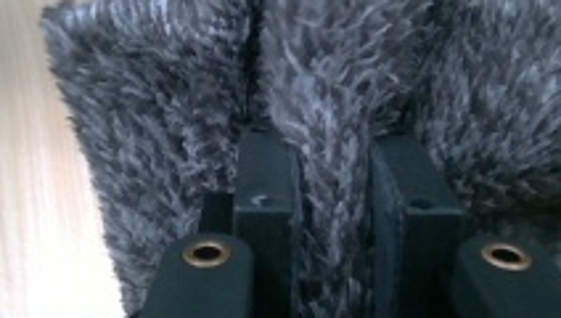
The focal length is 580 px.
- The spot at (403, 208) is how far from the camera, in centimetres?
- 7.2 centimetres.
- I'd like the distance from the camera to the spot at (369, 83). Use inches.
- 3.3 inches.
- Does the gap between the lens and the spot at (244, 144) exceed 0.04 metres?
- Yes.
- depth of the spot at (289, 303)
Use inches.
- 3.0 inches.
